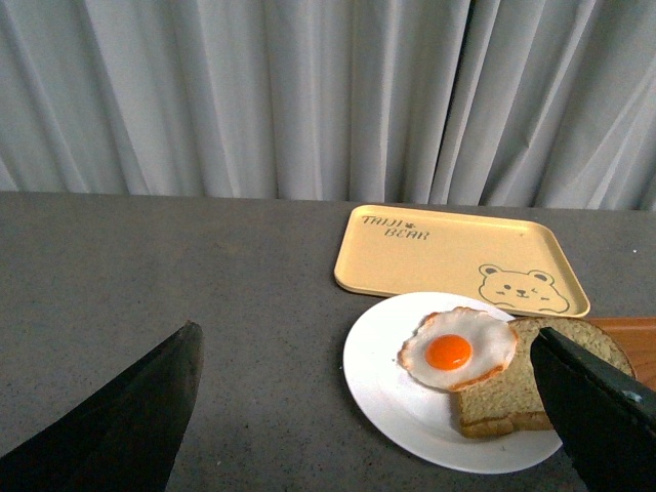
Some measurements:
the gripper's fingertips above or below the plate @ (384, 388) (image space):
above
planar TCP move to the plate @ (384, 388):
44 mm to the right, then 226 mm down
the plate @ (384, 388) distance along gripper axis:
183 mm
